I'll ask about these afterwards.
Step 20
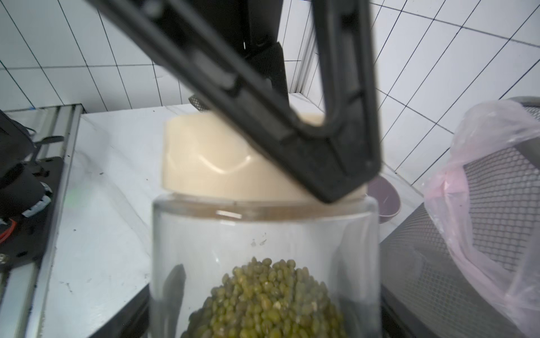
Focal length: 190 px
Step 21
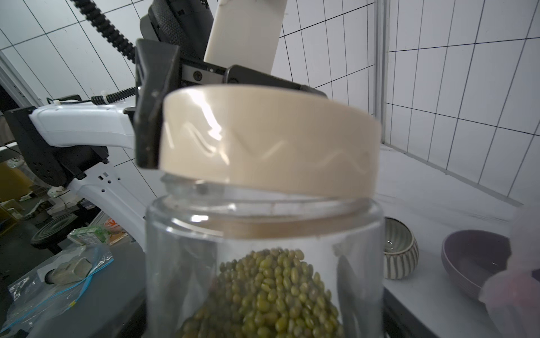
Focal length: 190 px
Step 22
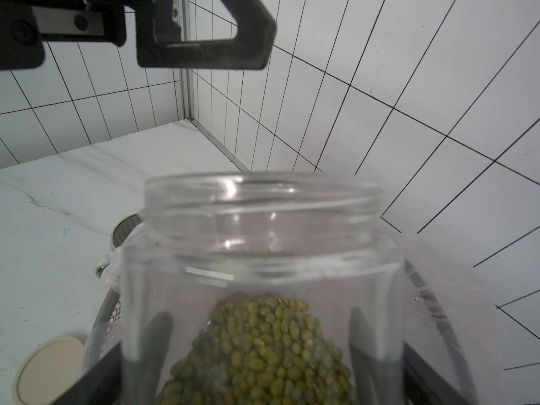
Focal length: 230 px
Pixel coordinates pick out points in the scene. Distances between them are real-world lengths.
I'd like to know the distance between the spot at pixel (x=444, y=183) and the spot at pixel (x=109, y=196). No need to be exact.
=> approximately 64 cm
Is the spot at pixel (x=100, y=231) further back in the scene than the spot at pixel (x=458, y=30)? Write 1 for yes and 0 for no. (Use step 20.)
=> 0
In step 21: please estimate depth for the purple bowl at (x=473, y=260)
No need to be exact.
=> approximately 34 cm
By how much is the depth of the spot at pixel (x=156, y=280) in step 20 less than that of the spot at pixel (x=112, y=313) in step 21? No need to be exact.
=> 41 cm
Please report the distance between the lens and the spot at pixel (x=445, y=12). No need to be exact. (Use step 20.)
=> approximately 40 cm
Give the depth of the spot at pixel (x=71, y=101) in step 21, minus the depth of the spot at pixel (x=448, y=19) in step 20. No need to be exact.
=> -9 cm
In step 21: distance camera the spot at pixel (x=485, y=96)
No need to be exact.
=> approximately 42 cm
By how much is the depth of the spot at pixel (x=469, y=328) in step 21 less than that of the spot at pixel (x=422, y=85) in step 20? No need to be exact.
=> 17 cm
